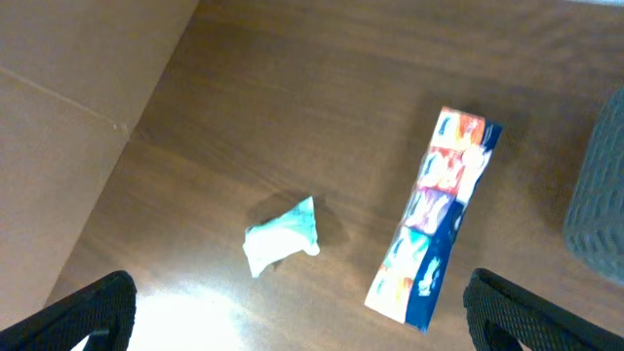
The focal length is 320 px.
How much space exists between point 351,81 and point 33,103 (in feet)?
1.574

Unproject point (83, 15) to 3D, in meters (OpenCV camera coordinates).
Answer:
(-0.351, -0.246, 0.479)

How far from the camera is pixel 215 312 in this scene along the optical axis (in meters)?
0.481

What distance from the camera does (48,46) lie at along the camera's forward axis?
454 mm

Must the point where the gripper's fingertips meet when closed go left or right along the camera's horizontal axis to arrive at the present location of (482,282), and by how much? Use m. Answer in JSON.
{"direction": "right", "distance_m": 0.044}

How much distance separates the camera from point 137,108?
612 millimetres

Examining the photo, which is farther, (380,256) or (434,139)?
(380,256)

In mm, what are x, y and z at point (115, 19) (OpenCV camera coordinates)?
(-328, -260, 522)

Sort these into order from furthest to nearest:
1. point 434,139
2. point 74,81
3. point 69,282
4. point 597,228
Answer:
1. point 69,282
2. point 74,81
3. point 434,139
4. point 597,228

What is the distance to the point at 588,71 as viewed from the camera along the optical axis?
420mm

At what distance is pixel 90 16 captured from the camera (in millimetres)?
487

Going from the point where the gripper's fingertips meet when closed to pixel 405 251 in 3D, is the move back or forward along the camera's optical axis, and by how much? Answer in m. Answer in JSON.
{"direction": "forward", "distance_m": 0.276}

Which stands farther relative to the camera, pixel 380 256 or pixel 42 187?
pixel 42 187

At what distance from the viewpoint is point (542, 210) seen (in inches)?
15.56

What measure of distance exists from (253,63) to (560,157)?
0.495m

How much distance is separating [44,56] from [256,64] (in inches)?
12.32

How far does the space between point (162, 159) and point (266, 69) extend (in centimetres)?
25.2

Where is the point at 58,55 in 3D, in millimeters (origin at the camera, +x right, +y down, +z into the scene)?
(-381, -181, 468)

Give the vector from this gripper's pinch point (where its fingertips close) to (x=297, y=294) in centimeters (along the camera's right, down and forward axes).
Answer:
(-2.0, 13.7, 35.8)

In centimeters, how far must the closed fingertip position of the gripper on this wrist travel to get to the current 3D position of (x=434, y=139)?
35.2

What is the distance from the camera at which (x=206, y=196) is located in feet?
1.756

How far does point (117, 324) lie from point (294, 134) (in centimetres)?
45.7

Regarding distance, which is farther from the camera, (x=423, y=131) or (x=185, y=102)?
(x=185, y=102)

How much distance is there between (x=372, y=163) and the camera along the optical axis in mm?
471

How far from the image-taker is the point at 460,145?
385 millimetres

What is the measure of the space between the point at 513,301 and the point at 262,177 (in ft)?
1.517

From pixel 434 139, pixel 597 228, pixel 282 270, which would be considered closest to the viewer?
pixel 597 228
